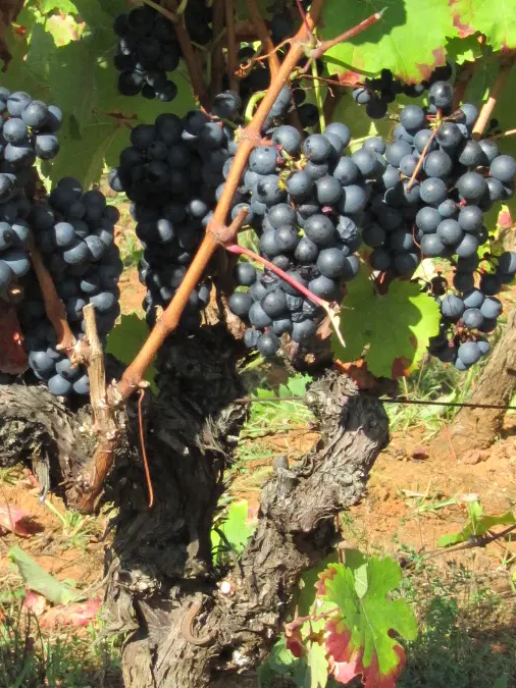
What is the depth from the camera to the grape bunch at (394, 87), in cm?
172.3
